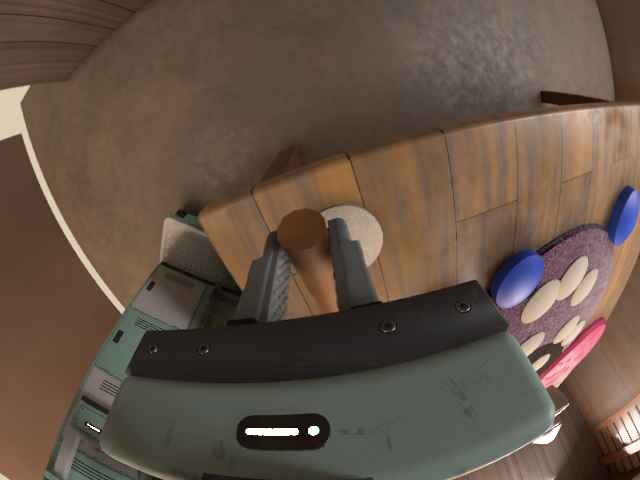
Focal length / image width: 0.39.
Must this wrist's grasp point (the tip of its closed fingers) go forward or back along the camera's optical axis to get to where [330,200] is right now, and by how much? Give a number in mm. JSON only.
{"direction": "forward", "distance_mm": 187}

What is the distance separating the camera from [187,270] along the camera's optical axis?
3.619 ft

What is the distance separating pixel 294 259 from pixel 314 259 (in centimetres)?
1.1

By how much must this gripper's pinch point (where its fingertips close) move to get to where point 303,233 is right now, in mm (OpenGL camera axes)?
(-1, 2, 29)

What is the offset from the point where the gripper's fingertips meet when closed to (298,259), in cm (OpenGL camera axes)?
(-0.4, -1.1, 2.5)

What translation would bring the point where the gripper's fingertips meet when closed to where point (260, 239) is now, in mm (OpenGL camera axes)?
(-82, 0, -213)

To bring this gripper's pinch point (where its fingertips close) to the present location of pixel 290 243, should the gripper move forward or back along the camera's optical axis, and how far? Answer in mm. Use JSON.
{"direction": "back", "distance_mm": 30}

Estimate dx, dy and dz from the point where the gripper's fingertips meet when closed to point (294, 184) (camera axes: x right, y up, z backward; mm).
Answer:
(-27, 73, -174)

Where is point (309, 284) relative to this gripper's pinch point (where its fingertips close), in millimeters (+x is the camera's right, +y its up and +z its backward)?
(0, -30, -7)

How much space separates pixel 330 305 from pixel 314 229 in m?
0.094

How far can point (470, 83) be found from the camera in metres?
0.853

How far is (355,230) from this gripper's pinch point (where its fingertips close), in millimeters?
208

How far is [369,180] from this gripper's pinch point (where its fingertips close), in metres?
0.205

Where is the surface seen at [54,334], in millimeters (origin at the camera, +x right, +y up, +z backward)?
(-1666, -593, -846)

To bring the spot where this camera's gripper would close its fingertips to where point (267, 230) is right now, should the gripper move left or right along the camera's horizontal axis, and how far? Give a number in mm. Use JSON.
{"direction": "left", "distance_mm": 70}

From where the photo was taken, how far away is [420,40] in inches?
30.29

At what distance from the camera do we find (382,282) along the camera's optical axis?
0.415 m

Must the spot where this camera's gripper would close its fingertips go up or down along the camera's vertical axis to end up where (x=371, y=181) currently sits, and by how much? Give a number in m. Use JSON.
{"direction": "up", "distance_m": 0.078}

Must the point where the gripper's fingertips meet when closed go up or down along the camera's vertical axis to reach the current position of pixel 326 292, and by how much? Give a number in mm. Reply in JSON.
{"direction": "down", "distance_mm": 37}
